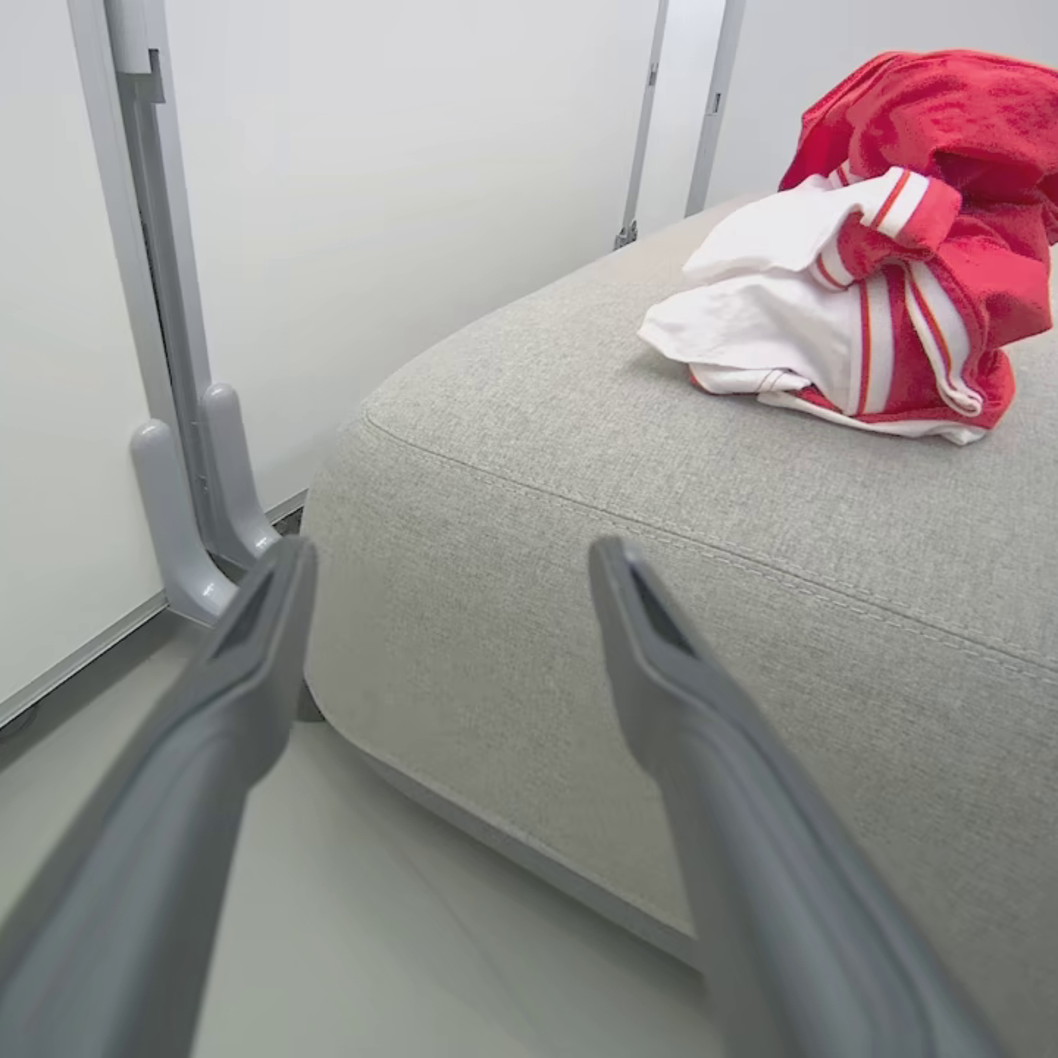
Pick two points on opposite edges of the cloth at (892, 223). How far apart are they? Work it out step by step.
Physical size ≈ 18.7 cm
Edges: (805, 412), (973, 52)
Size in pixels = sqrt((973 - 805)^2 + (412 - 52)^2) = 397 px
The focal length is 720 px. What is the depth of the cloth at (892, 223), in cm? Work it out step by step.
Depth = focal length * physical size / size in pixels = 720 * 18.7 / 397 = 33.9 cm
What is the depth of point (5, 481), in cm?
49.1
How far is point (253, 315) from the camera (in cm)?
65.8
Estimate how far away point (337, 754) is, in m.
0.61
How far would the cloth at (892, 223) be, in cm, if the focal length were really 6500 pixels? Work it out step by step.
Depth = focal length * physical size / size in pixels = 6500 * 18.7 / 397 = 306.2 cm
